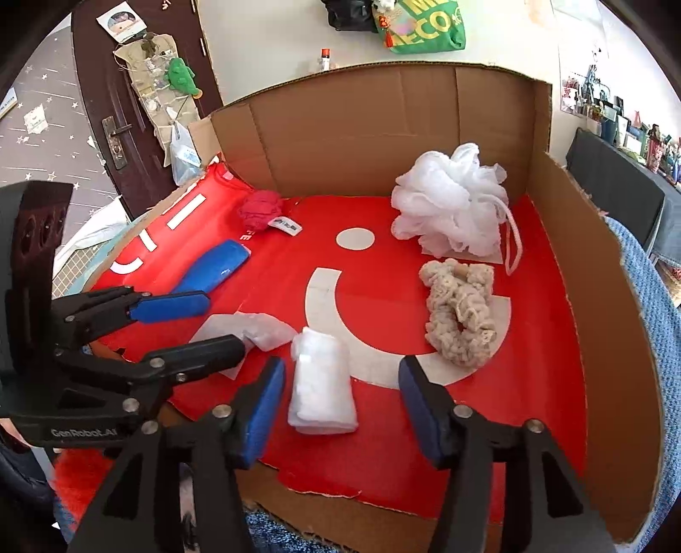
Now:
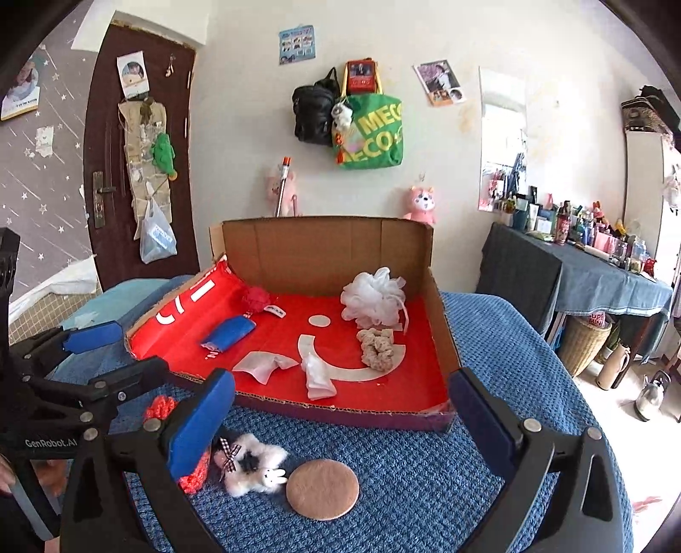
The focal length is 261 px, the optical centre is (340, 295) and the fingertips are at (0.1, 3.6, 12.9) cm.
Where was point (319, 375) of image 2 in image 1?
[320, 386]
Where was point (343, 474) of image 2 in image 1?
out of view
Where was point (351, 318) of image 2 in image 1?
[411, 235]
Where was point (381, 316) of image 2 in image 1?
[469, 235]
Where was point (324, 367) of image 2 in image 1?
[339, 355]
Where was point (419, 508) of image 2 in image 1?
out of view
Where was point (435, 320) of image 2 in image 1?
[579, 243]
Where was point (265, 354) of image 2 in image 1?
[234, 321]
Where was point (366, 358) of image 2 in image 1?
[435, 335]
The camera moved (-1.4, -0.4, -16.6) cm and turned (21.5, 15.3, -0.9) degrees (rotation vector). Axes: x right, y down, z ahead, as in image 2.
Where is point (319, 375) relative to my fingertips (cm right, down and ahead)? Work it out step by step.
Same point in image 1: (320, 386)
Lens distortion: small
Corrected for the turn = (320, 386) rotated by (-21.5, -15.3, 0.9) degrees = (228, 532)
Disparity in y = 532 - 375 = 157 px
Pixels from centre = 532 - 295 = 237 px
Depth = (focal length * move down - pixels from centre * move ahead) / disparity = (261 * (-0.4) - 237 * (-16.6)) / 157 = (-104.4 - (-3934.2)) / 157 = 3829.8 / 157 = 24.4 cm
Right of the camera ~ -2.0 cm
Down from the camera ~ 7.8 cm
Offset = (right, down, depth) - fingertips = (-2.0, 7.8, 24.4) - (0.1, 3.6, 12.9) = (-2.1, 4.2, 11.5) cm
Is that point where the fingertips would close? no
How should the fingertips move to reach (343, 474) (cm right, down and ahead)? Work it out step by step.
Same point in image 1: out of view, so can't triangulate
Depth by eye ~ 16.3 cm
Right of the camera ~ 0.2 cm
Down from the camera ~ 13.5 cm
Offset = (right, down, depth) - fingertips = (0.2, 13.5, 16.3) - (0.1, 3.6, 12.9) = (0.1, 9.9, 3.4) cm
Is that point where the fingertips would close? no
